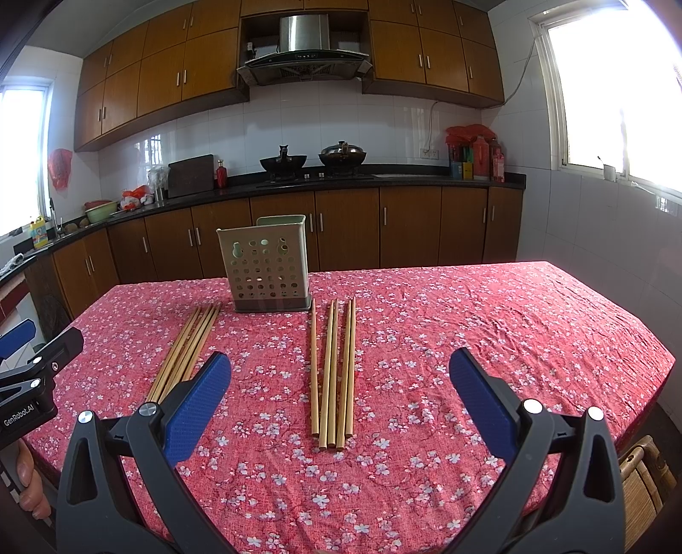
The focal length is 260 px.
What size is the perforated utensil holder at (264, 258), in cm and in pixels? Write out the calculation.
True span ≈ 15.2 cm
Opposite edges: (260, 218), (267, 311)
Span in the image = √((267 − 260)² + (311 − 218)²) = 93 px
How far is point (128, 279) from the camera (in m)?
1.44
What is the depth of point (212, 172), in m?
1.72
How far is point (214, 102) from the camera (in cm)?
143.8
